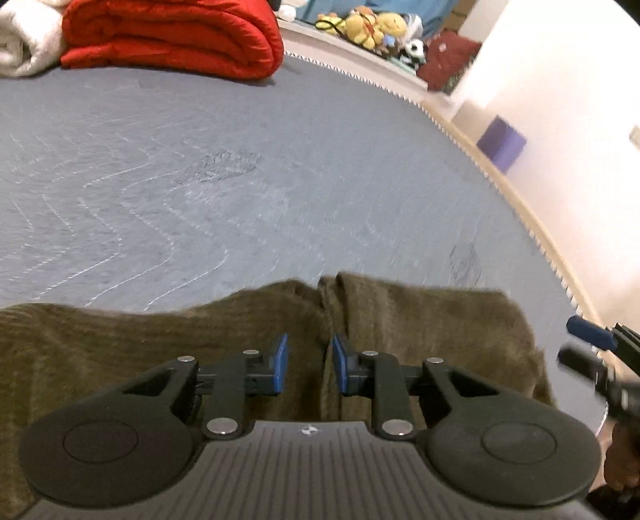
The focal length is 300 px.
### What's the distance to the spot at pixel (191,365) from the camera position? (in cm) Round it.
roughly 9 centimeters

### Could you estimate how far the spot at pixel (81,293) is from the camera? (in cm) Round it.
roughly 20 centimeters

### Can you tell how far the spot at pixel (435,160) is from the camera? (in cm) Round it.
roughly 77 centimeters

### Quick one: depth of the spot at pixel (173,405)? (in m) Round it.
roughly 0.06 meters

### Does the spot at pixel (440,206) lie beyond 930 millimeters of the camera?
no

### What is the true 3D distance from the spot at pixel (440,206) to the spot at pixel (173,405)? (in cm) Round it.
roughly 61 centimeters

